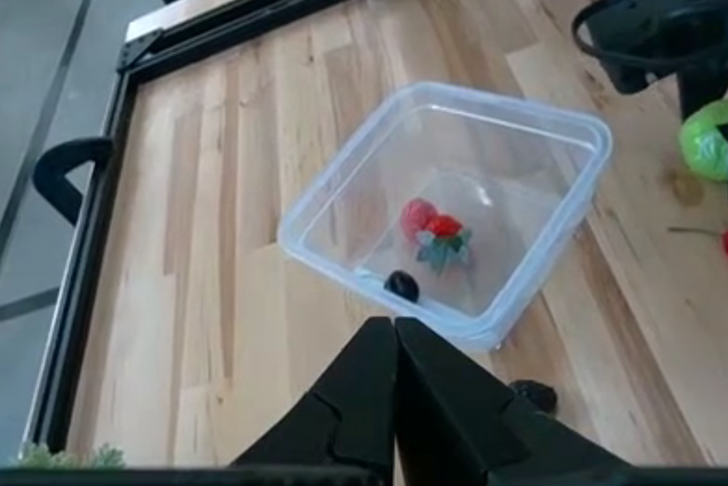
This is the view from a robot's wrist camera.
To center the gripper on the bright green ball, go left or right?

right

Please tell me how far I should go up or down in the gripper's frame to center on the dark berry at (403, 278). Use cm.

down 10.3 centimetres

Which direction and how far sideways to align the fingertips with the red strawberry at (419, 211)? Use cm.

right 4.2 centimetres

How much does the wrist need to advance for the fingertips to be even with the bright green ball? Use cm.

26.5 centimetres

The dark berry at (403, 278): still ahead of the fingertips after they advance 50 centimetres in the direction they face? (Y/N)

N

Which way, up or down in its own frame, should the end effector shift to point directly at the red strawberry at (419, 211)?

down

